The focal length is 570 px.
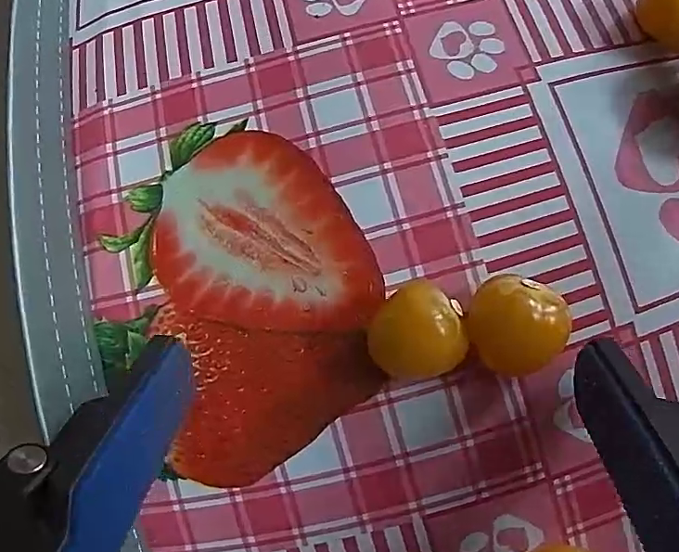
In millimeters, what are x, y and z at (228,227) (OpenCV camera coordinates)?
(-27, -11, 136)

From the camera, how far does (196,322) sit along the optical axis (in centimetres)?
13.3

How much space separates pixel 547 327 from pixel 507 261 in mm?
24

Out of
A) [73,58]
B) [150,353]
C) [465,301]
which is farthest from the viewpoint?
[73,58]

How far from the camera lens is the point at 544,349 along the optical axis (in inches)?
4.29

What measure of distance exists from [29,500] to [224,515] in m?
0.062

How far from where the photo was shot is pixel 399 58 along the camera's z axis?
0.454 feet

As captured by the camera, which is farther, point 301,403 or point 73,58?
point 73,58

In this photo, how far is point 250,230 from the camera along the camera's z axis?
0.444ft

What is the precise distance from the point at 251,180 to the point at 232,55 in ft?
0.121

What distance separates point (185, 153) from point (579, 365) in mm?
106

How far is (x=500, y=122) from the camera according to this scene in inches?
5.24

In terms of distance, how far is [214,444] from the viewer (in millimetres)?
128

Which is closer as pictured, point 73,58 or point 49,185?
point 49,185

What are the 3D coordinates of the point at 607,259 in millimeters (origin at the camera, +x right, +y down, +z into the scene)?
(63, -2, 125)

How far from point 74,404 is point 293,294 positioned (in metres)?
0.055

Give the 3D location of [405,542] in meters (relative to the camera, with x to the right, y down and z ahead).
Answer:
(0.014, 0.061, 0.119)

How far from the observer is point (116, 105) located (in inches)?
5.69

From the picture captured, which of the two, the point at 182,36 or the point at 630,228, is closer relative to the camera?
the point at 630,228

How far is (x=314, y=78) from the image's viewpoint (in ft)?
0.460

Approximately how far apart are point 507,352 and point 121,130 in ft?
0.366

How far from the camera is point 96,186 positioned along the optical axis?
5.56 inches

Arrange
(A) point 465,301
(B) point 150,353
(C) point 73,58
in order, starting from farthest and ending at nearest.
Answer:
(C) point 73,58 > (A) point 465,301 > (B) point 150,353
